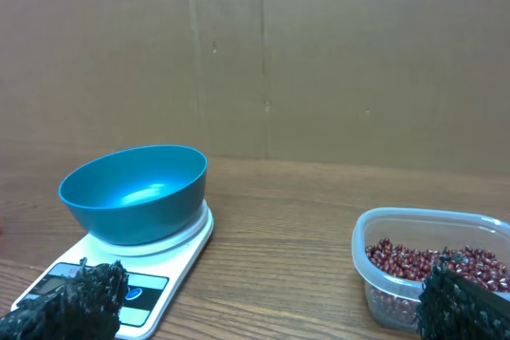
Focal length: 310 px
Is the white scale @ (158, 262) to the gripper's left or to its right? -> Left.
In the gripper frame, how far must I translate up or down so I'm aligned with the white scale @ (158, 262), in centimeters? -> 16.6 centimeters down.
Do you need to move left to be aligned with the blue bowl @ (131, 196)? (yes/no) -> Yes.
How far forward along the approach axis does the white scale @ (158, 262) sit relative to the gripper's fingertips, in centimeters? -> 19.4 centimeters.
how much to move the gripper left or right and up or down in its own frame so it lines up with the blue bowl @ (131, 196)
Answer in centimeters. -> 20.9 centimeters left; 14.6 centimeters down.
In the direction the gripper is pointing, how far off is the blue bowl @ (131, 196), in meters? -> 0.305 meters.
